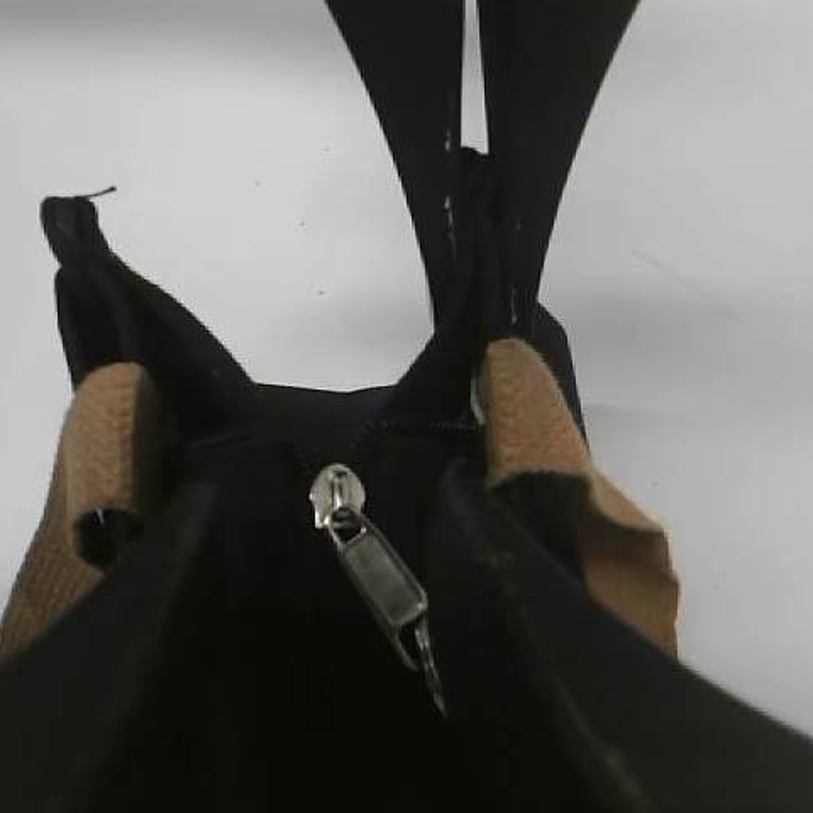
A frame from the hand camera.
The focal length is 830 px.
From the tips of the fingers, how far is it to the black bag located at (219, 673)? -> ~2.3 centimeters
